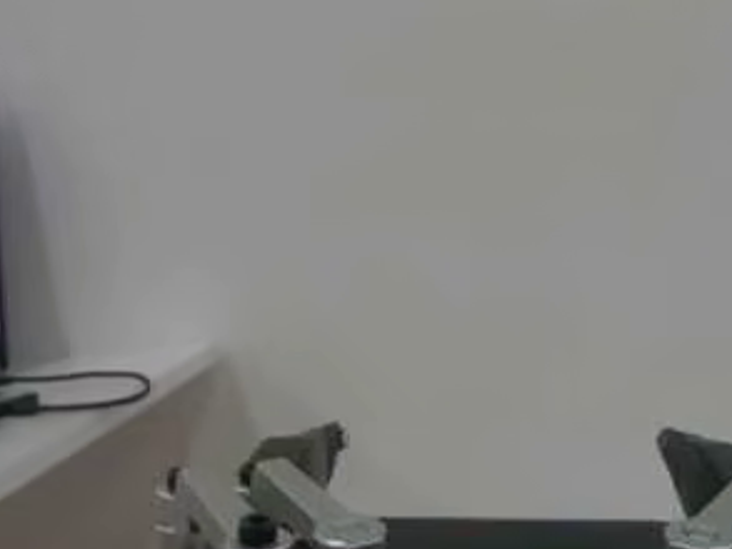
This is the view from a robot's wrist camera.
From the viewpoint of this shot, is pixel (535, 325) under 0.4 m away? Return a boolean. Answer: False
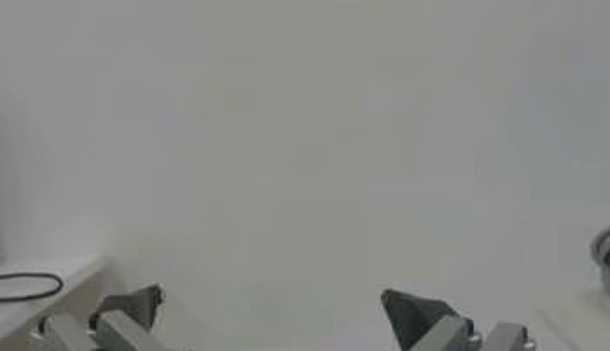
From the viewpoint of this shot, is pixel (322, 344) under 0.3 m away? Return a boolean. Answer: False
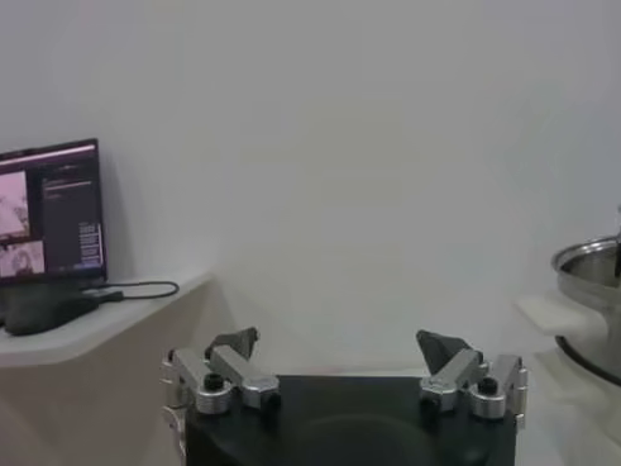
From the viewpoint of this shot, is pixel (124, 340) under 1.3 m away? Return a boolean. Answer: True
